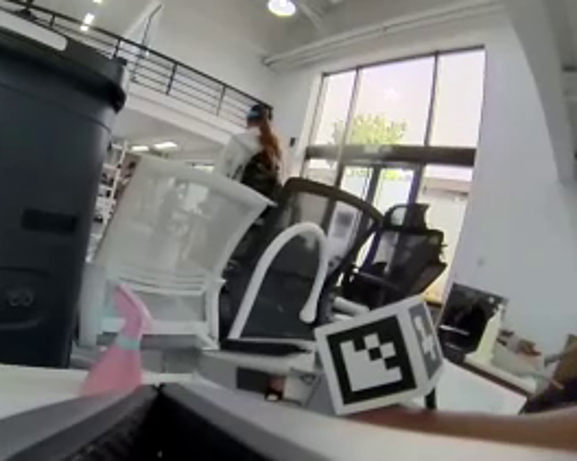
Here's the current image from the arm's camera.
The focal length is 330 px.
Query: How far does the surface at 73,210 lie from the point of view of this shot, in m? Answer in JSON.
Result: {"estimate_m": 0.52}
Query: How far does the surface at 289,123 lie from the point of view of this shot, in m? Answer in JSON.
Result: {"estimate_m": 6.55}
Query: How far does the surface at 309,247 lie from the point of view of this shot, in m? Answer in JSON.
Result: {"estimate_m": 1.22}
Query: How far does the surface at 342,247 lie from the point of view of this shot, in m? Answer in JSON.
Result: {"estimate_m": 1.31}
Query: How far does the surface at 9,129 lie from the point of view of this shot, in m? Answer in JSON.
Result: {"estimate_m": 0.38}
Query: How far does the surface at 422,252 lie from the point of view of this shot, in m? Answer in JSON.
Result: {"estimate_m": 1.73}
